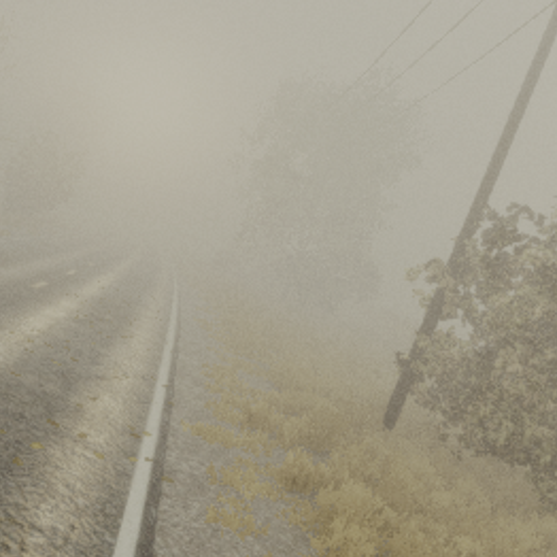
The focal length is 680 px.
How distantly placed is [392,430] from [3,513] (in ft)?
34.8

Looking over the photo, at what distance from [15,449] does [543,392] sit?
29.1 ft

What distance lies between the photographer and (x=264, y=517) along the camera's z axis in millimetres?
7874

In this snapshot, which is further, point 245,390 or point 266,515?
point 245,390

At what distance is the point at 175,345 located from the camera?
16.0 meters

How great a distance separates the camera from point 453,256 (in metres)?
15.0

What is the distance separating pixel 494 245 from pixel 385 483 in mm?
4687

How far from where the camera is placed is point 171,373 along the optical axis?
12.9 m

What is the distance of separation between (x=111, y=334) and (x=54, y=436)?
685 cm

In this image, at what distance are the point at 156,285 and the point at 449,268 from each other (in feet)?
49.2

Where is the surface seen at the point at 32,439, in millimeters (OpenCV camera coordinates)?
(-2617, 1701, 6851)

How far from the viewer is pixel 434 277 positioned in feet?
51.6

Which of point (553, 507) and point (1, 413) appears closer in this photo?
point (1, 413)

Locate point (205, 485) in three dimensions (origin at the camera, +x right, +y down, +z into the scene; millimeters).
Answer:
(-935, 2447, 8094)

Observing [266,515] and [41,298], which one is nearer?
[266,515]

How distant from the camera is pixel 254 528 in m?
7.34

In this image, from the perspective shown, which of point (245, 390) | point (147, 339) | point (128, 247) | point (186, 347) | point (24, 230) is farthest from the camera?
point (128, 247)

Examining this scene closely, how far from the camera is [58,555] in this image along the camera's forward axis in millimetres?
4963

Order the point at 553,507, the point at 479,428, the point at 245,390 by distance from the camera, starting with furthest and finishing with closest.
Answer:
the point at 245,390
the point at 479,428
the point at 553,507

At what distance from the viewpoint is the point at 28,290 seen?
1537cm
